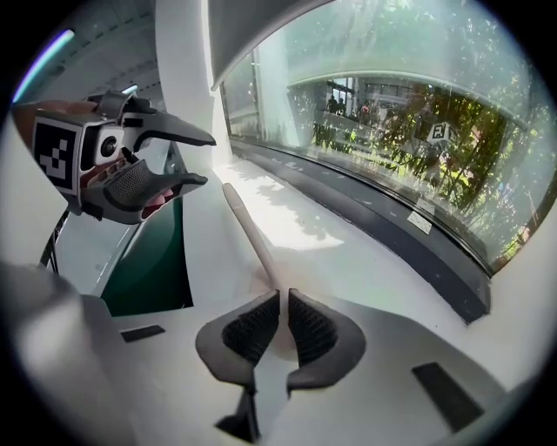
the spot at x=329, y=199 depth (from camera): 10 inches
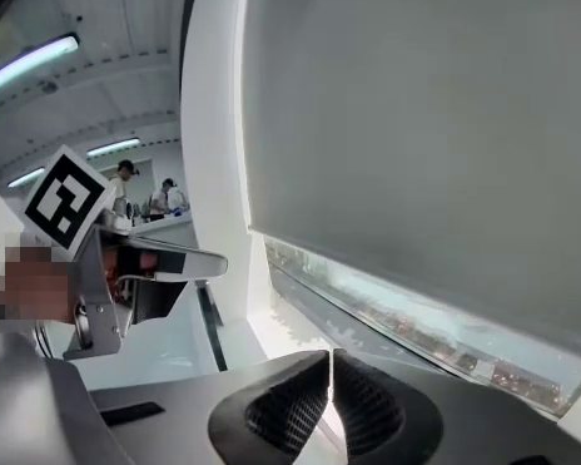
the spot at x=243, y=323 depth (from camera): 24 inches
